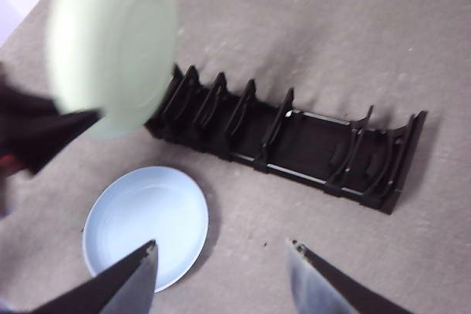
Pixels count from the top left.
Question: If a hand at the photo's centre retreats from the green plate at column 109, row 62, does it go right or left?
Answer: right

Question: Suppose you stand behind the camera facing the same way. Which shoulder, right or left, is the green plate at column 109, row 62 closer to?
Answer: left

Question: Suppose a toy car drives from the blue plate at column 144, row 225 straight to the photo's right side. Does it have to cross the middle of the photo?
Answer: yes

